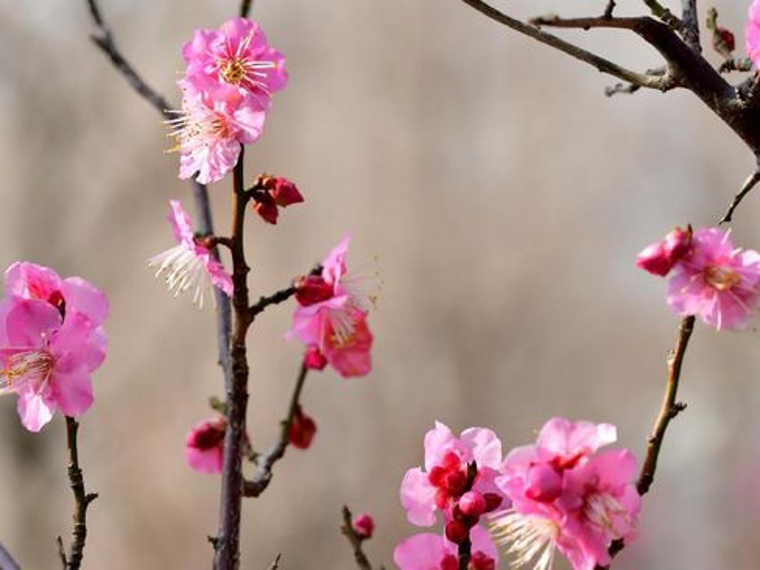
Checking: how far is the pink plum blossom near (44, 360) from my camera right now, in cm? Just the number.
41.3
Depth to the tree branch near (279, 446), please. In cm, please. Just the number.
48.3
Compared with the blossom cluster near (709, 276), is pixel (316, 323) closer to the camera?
no
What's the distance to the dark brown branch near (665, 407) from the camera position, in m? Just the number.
0.403
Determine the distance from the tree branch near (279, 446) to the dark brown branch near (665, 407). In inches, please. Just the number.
4.7
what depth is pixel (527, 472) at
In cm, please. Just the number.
38.6
